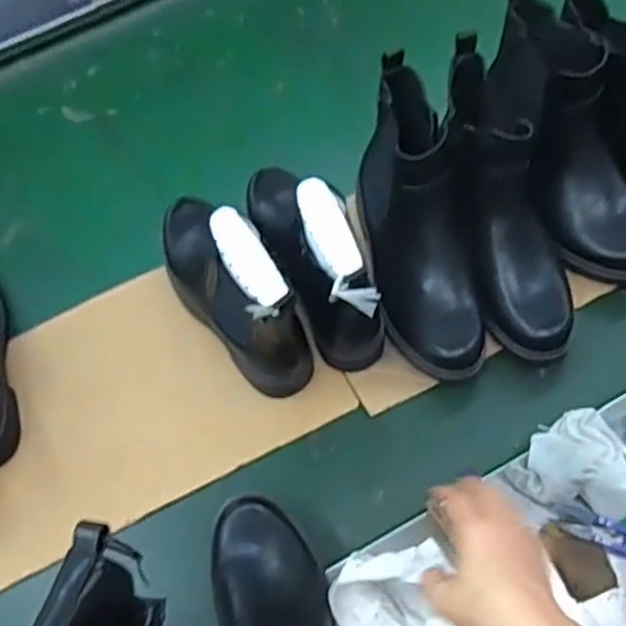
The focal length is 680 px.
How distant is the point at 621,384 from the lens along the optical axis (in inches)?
26.73

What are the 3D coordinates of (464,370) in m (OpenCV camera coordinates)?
(0.155, 0.063, 0.678)

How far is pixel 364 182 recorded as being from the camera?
2.494 ft

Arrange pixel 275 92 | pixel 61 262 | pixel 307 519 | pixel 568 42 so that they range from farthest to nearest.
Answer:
1. pixel 275 92
2. pixel 61 262
3. pixel 568 42
4. pixel 307 519

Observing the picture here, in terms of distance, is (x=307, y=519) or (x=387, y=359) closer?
(x=307, y=519)

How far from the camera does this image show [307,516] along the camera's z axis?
2.098ft

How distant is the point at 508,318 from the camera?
2.256ft

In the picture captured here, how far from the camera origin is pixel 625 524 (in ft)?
1.885

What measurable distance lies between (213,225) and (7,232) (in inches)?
13.51

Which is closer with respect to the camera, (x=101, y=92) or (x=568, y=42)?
(x=568, y=42)

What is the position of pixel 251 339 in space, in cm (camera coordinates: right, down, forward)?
(-5.5, 3.1, 64.8)

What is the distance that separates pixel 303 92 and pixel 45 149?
320 mm

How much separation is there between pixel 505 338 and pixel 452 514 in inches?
11.54

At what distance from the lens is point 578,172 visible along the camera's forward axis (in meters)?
0.738

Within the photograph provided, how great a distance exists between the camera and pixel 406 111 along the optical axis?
69.2 centimetres

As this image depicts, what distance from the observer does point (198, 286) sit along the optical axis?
27.55 inches

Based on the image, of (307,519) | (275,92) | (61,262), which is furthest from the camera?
(275,92)

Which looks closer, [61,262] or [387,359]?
[387,359]

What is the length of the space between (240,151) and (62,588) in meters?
0.604

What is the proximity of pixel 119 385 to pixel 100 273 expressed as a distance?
153 mm

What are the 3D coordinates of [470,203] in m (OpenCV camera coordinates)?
(0.154, -0.097, 0.676)

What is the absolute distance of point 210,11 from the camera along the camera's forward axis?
0.995m

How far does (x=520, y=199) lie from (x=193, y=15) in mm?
539
